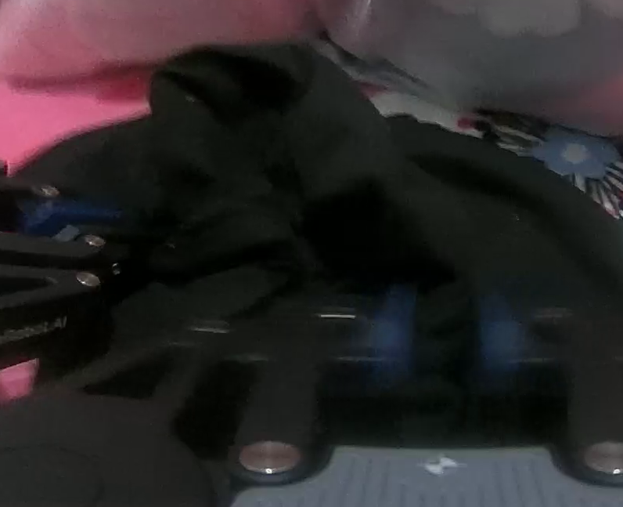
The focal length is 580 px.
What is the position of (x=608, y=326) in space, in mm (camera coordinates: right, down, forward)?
(47, 13, 86)

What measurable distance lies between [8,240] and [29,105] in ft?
0.927

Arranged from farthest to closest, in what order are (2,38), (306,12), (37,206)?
(2,38), (306,12), (37,206)

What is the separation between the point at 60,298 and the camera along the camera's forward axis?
147 millimetres

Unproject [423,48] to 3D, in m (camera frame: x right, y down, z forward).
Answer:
(0.055, -0.103, 0.279)

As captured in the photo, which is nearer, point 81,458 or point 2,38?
point 81,458

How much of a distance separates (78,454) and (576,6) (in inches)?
8.99

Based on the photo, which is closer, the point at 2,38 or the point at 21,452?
the point at 21,452

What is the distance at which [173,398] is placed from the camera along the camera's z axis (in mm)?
74

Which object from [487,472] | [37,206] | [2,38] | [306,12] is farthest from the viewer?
[2,38]

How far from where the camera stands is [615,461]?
54 millimetres

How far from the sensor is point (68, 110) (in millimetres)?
372

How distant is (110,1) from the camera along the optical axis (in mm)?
327

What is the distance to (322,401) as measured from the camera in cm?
7.5

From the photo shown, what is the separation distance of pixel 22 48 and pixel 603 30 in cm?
39.0

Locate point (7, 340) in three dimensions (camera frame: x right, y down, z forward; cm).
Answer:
(-7.7, 2.4, 13.2)

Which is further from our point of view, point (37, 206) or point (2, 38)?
point (2, 38)

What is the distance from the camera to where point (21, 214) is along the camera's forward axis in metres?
0.185

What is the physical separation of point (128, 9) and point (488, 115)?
23.0cm

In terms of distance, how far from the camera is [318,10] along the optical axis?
12.20 inches

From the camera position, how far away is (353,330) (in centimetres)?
9.6

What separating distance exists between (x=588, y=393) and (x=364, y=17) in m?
0.258

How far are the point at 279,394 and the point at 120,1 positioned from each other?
0.325 metres
